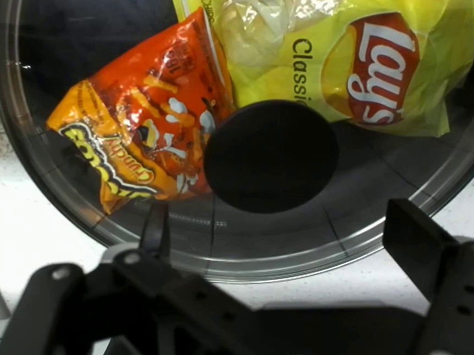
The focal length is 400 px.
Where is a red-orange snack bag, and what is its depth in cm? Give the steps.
Location: (138, 114)
Opposite edges: (118, 57), (205, 192)
Size in pixels = √((205 - 118)² + (192 - 57)²) = 161 px
Physical size ≈ 9.5 cm
Depth = focal length × physical size / size in pixels = 400 × 9.5 / 161 = 23.6 cm
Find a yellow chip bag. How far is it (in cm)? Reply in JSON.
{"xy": [353, 46], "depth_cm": 19.9}
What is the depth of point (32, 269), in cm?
38.8
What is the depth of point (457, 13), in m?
0.187
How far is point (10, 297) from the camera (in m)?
0.412
